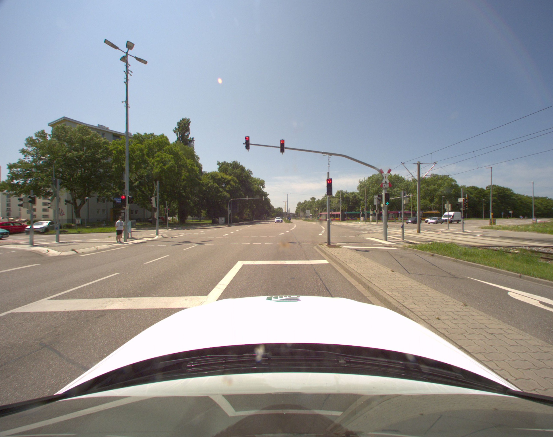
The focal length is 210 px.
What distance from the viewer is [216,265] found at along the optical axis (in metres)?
6.60

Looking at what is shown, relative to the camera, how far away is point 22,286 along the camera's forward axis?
492 centimetres

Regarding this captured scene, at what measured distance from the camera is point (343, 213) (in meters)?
75.3

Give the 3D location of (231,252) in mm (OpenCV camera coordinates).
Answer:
(-2152, 1513, 9095)

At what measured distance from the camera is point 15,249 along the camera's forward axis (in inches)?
466

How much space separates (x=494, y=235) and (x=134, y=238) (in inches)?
1153

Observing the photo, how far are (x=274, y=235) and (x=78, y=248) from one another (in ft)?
38.2

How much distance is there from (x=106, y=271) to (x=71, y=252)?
18.7 ft

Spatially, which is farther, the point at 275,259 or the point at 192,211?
the point at 192,211

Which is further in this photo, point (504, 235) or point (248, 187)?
point (248, 187)

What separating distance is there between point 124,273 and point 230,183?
41.2 meters

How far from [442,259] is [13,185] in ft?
176

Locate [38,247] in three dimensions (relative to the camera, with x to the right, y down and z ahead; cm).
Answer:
(-1465, 179, 1254)

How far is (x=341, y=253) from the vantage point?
7.62 m

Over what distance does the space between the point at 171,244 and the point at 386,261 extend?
1133 centimetres

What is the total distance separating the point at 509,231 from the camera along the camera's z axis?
2123 cm

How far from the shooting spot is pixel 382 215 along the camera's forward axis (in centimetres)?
6020

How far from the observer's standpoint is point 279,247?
10300 mm

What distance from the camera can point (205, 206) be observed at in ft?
145

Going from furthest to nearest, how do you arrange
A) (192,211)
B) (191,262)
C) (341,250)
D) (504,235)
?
1. (192,211)
2. (504,235)
3. (341,250)
4. (191,262)

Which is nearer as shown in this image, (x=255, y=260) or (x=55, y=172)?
(x=255, y=260)

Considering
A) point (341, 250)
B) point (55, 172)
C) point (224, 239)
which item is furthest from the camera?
point (55, 172)

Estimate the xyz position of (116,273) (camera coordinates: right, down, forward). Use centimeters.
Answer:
(-469, 157, 591)
